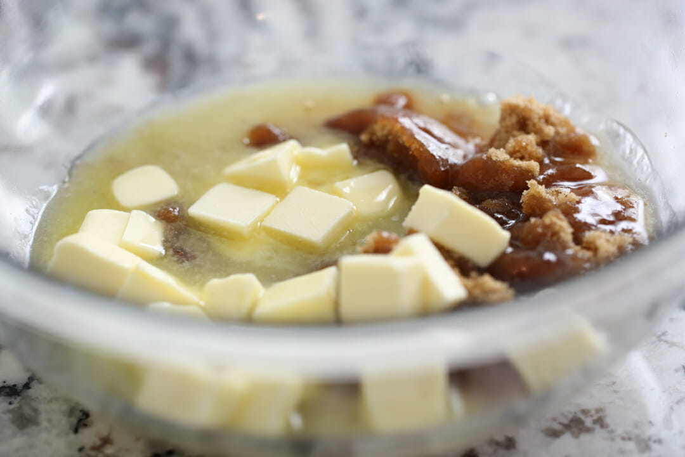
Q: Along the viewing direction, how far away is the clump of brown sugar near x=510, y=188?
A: 22.8 cm
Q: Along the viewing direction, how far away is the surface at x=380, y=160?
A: 25.6 cm
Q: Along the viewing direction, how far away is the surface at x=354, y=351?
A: 16.0 cm
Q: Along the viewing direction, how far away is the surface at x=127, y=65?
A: 28.7 cm
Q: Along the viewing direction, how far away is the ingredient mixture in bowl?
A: 23.2 cm
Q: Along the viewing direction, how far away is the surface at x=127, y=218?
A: 23.2 cm
